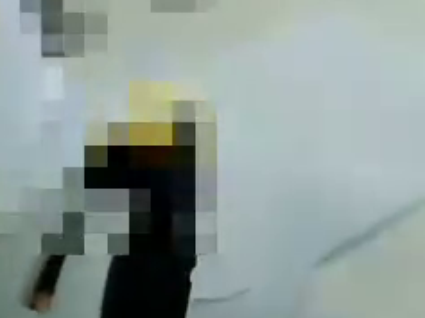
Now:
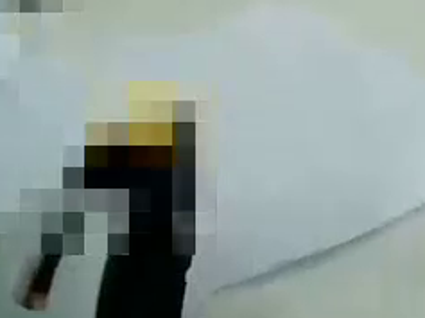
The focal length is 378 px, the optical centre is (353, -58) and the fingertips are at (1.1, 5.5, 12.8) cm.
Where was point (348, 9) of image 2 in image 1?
[375, 16]
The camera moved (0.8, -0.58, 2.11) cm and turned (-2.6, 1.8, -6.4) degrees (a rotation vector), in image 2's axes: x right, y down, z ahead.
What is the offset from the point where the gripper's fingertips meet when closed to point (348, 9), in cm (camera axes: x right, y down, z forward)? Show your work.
In image 1: (375, 16)
Lens distortion: small
Corrected for the turn = (375, 16) rotated by (2.6, -1.8, 6.4) degrees = (356, 0)
Parallax in y = 0 - 9 = -9 px, too small to triangulate
Estimated depth: about 36.7 cm
Right of the camera = (x - centre x) * depth / focal length = (348 - 353) * 36.7 / 378 = -0.5 cm
Down from the camera = (y - centre y) * depth / focal length = (9 - (-58)) * 36.7 / 378 = 6.5 cm
Offset = (right, down, depth) - fingertips = (-0.5, 6.5, 36.7) - (1.1, 5.5, 12.8) = (-1.6, 1.0, 23.9) cm
Would the fingertips close on that exact spot? no
